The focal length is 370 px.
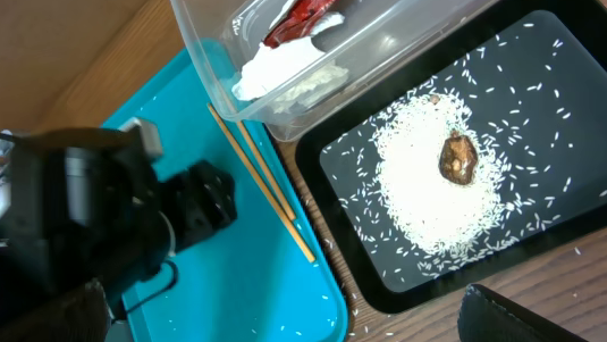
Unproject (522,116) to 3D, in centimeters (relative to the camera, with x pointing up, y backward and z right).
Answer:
(4.7, -32.6, 18.8)

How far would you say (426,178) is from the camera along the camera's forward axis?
0.354m

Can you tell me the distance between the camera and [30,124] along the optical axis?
0.634 m

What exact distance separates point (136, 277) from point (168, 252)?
43 millimetres

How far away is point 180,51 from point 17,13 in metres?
0.223

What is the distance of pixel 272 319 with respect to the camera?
0.410m

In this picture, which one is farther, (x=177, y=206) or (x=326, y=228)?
(x=326, y=228)

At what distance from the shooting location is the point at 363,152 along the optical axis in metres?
0.381

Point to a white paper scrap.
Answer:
(279, 73)

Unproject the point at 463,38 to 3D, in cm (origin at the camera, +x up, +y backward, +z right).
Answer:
(12.3, -34.7, 14.8)

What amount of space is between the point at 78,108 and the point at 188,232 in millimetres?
416

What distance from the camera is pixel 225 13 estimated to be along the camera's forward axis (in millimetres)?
441

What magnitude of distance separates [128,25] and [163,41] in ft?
0.288

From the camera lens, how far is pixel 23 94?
57.6cm

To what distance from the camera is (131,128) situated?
325 millimetres

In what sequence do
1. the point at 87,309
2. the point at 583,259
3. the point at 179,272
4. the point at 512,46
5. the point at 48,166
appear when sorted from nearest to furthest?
the point at 87,309, the point at 48,166, the point at 583,259, the point at 512,46, the point at 179,272

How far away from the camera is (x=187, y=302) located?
1.515 feet

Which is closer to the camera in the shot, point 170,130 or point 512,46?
point 512,46
